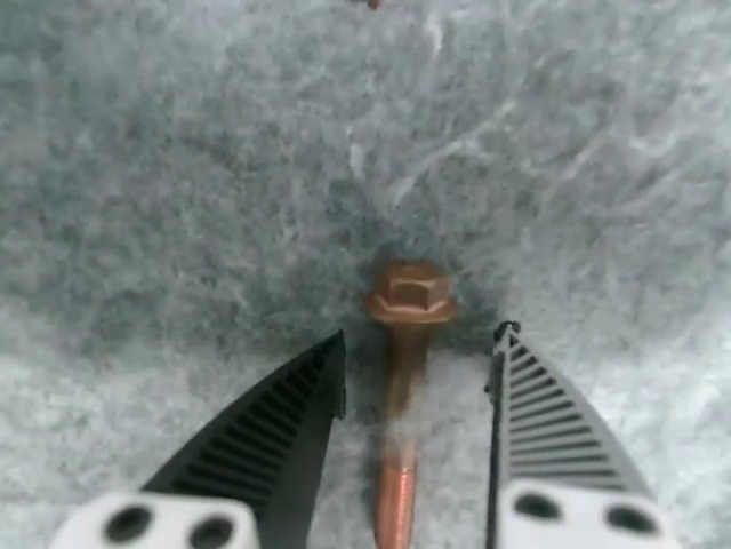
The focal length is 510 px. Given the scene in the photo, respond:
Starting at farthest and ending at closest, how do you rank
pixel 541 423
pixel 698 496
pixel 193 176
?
1. pixel 698 496
2. pixel 193 176
3. pixel 541 423

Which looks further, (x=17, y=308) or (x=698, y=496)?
(x=698, y=496)

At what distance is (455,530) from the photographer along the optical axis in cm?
13.8

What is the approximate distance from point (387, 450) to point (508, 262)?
5.4cm

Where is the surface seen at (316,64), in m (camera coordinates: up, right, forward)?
(0.043, -0.010, 0.108)

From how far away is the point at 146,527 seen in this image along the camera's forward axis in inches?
2.87

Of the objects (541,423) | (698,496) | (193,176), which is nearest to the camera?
(541,423)

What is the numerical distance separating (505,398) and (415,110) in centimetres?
6.2

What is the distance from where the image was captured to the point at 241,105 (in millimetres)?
108

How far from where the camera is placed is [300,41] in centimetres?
10.6

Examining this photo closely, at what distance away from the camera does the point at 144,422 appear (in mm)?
122

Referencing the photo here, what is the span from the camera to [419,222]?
0.117m

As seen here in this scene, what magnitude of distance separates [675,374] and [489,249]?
0.062 metres

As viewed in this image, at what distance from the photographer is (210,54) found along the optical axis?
0.105m

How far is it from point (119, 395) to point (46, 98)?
0.065 m

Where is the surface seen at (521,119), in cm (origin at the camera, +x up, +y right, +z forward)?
(3.4, 3.4, 11.4)

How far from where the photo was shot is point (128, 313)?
0.115 metres

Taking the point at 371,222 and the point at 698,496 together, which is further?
the point at 698,496

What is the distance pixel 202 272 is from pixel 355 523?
7.6cm

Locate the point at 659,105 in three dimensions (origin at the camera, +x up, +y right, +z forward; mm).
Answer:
(38, 66, 117)

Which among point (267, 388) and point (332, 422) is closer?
point (267, 388)

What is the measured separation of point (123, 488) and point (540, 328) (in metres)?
0.108

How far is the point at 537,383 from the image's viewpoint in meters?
0.099
